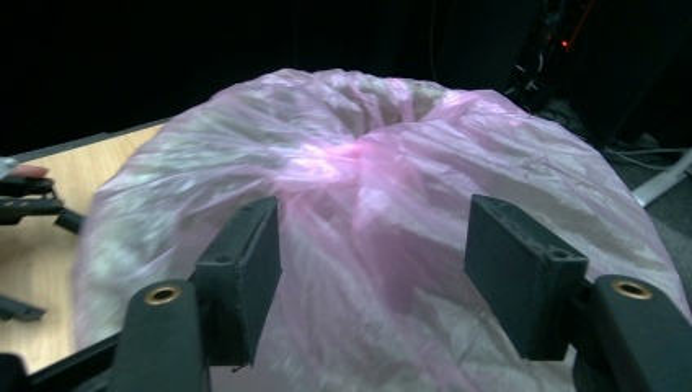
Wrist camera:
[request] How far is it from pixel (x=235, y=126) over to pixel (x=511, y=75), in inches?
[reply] 60.6 in
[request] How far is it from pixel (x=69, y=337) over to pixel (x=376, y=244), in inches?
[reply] 11.7 in
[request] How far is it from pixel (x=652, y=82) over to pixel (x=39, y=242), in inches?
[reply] 65.0 in
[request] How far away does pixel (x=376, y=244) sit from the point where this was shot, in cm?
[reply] 14.6 cm
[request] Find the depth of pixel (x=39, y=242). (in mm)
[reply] 352 mm
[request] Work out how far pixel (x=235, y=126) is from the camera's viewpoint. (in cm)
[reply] 16.7 cm
